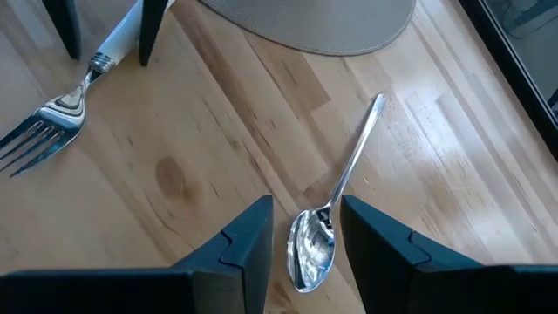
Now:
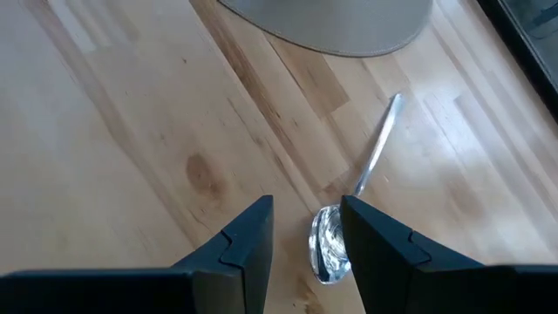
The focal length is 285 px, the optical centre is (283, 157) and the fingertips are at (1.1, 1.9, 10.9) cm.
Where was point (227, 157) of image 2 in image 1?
[201, 160]
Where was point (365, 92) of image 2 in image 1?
[346, 91]
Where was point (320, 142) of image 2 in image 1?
[299, 144]
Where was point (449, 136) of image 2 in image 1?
[429, 136]
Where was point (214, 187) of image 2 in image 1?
[186, 191]
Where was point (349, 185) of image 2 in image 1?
[329, 187]
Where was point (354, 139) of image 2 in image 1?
[334, 140]
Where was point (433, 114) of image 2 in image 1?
[415, 114]
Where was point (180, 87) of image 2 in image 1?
[151, 88]
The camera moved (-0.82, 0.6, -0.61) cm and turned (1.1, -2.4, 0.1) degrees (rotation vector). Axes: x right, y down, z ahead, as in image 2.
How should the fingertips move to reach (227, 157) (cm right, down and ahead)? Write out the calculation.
In image 1: (201, 160)
Lens distortion: small
Corrected for the turn = (201, 160) rotated by (-1.1, 2.4, -0.1) degrees = (214, 166)
Shift in x = 214 - 227 = -13 px
Pixels from centre = 214 - 283 = -69 px
Depth = (focal length * move right - pixels from centre * move ahead) / shift = (285 * (-0.82) - (-69) * (-0.61)) / (-13) = (-233.7 - 42.09) / (-13) = -275.79 / (-13) = 21.2 cm
Right of the camera = (x - centre x) * depth / focal length = (227 - 283) * 21.2 / 285 = -4.2 cm
Down from the camera = (y - centre y) * depth / focal length = (157 - 157) * 21.2 / 285 = 0.0 cm
Offset = (right, down, depth) - fingertips = (-4.2, 0.0, 21.2) - (1.1, 1.9, 10.9) = (-5.3, -1.9, 10.3) cm
If I closed now, would that point be between the fingertips? no
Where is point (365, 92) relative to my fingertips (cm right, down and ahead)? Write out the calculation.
In image 1: (346, 91)
Lens distortion: small
Corrected for the turn = (346, 91) rotated by (-1.1, 2.4, -0.1) degrees = (358, 96)
Shift in x = 358 - 365 = -7 px, too small to triangulate
Estimated depth: about 27.3 cm
Right of the camera = (x - centre x) * depth / focal length = (365 - 283) * 27.3 / 285 = 7.9 cm
Down from the camera = (y - centre y) * depth / focal length = (92 - 157) * 27.3 / 285 = -6.2 cm
Offset = (right, down, depth) - fingertips = (7.9, -6.2, 27.3) - (1.1, 1.9, 10.9) = (6.8, -8.1, 16.4) cm
If I closed now, would that point be between the fingertips? no
